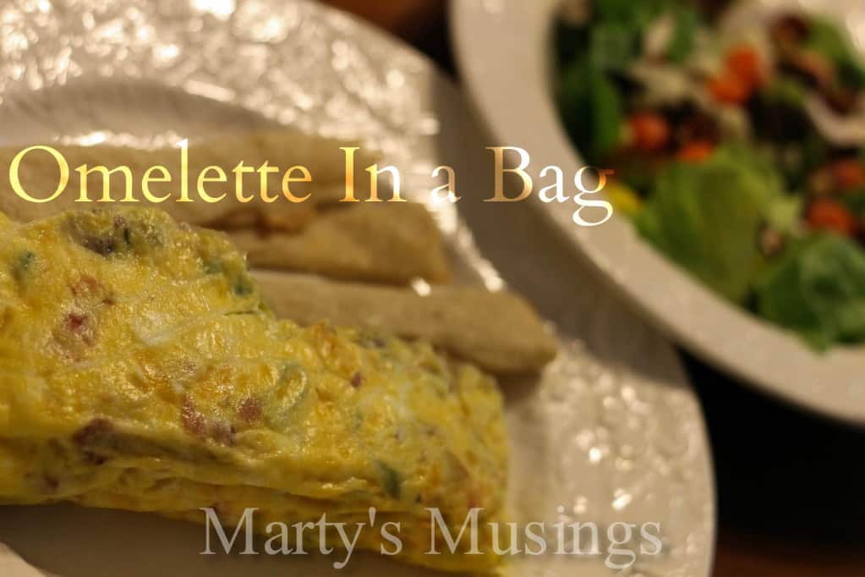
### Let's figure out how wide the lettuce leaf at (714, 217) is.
0.045 metres

